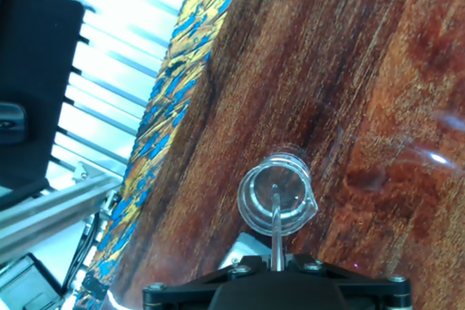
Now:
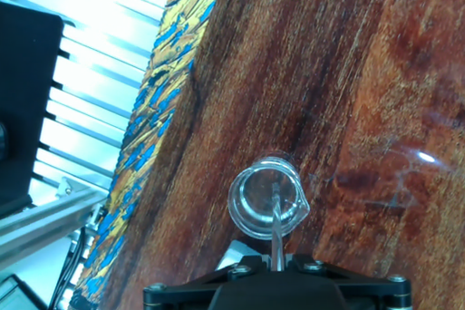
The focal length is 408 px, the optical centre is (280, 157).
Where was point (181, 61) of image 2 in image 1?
[198, 52]
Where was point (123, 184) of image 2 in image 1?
[137, 172]
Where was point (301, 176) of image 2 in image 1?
[311, 173]
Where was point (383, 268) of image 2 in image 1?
[389, 269]
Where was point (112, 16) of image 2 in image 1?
[132, 5]
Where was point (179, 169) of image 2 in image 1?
[192, 159]
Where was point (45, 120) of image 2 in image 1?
[64, 104]
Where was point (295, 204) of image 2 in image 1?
[304, 202]
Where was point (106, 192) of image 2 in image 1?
[120, 179]
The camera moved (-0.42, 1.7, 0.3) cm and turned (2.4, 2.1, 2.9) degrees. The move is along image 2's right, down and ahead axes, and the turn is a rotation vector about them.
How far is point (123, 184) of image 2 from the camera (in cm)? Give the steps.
Match in image 1: (137, 172)
Lens distortion: small
With the camera's turn undone = (137, 172) rotated by (-2.4, -2.1, -2.9) degrees = (121, 197)
Shift in y = 197 - 184 = 13 px
Pixels from centre = 197 - 157 = 40 px
Depth = (focal length * move down - pixels from centre * move ahead) / shift = (408 * 1.7 - 40 * 0.3) / 13 = (693.6 - 12) / 13 = 681.6 / 13 = 52.4 cm
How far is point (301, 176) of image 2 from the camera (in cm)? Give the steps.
Match in image 1: (311, 173)
Lens distortion: small
With the camera's turn undone = (311, 173) rotated by (-2.4, -2.1, -2.9) degrees = (297, 189)
Shift in y = 189 - 176 = 13 px
Pixels from centre = 189 - 157 = 32 px
Depth = (focal length * move down - pixels from centre * move ahead) / shift = (408 * 1.7 - 32 * 0.3) / 13 = (693.6 - 9.6) / 13 = 684 / 13 = 52.6 cm
